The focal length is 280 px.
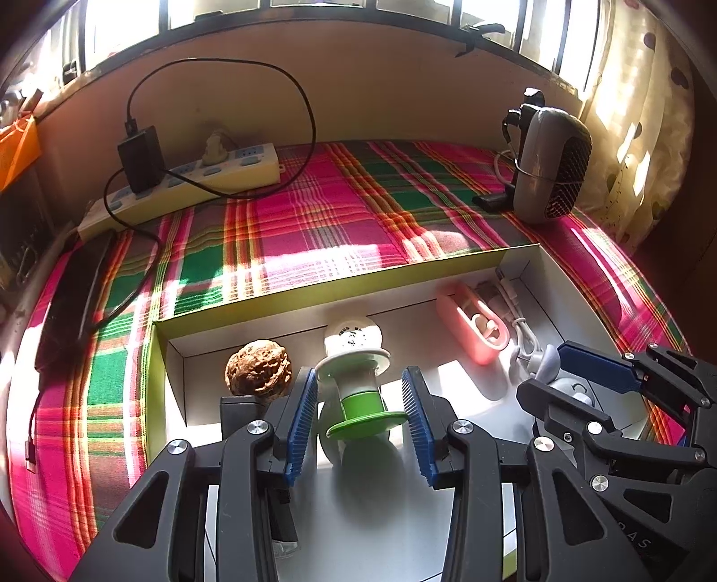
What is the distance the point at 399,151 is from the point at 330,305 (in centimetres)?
30.9

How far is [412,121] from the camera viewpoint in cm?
36.2

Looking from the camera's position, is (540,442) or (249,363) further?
(249,363)

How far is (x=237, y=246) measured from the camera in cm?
19.3

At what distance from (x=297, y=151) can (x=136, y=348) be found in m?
0.313

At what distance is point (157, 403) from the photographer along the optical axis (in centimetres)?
8.9

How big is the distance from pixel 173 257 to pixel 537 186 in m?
0.333

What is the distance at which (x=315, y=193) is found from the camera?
0.820 ft

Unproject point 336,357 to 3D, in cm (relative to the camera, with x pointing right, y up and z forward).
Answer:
(-0.9, -2.1, 10.7)

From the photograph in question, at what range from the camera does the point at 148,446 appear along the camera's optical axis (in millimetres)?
71

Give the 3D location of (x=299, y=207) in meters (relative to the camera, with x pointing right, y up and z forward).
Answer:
(-0.051, 0.083, 0.225)

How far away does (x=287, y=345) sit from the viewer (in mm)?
142

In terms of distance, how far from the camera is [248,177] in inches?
9.49

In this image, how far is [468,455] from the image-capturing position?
0.064 meters

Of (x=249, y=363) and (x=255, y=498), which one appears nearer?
(x=255, y=498)

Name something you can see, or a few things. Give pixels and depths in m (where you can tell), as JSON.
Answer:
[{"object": "windows", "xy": [313, 13]}, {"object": "plaid cloth", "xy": [341, 259], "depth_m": 0.189}, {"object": "green-and-white spool", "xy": [359, 394], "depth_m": 0.105}]

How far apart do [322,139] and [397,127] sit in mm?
120
